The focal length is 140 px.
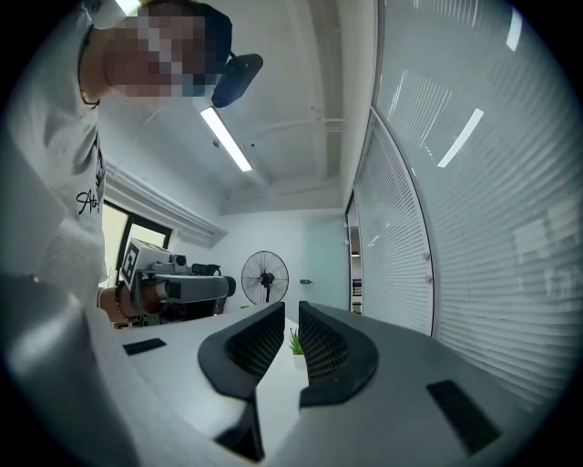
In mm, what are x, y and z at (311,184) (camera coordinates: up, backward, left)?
(1121, -2984, -365)

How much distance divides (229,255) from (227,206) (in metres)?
1.309

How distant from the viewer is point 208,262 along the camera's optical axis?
2895 millimetres

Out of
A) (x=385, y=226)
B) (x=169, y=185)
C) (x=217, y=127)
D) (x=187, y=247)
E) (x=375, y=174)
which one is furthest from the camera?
(x=187, y=247)

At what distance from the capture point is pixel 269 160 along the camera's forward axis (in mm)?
2625

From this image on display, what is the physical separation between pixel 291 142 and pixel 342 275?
2573 millimetres

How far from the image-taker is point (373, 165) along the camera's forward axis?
1.064m

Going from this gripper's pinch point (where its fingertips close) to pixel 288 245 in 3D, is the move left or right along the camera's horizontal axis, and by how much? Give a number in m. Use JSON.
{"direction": "left", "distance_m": 0.118}

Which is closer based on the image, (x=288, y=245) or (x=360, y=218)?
(x=360, y=218)

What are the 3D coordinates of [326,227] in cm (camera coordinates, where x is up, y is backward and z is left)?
(13.0, -255.8, -59.9)

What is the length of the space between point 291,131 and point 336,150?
3.043ft

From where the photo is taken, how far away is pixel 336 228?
2.514 metres

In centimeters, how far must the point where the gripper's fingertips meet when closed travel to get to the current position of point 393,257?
96.8

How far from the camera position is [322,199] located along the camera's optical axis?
2.795 meters

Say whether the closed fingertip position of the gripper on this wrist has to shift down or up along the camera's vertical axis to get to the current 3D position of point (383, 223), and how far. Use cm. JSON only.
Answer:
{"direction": "up", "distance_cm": 14.1}

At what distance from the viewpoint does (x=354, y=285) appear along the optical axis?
7.660 feet

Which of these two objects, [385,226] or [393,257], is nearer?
[393,257]

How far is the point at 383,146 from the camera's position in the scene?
818mm

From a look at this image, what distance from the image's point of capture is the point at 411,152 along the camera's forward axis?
0.511 m

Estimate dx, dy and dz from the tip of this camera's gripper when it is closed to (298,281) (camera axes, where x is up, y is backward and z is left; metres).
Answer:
(-0.784, -2.270, -0.068)

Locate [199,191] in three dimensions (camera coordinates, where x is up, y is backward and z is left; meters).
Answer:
(0.937, -2.609, 2.115)

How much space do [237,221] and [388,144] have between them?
306.6 centimetres

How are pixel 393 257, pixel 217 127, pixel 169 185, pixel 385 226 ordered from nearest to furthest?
pixel 393 257
pixel 385 226
pixel 217 127
pixel 169 185

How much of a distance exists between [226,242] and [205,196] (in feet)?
3.854

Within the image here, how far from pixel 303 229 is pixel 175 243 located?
251.7 centimetres

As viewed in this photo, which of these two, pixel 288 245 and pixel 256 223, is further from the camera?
pixel 256 223

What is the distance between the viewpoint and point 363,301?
1.355 m
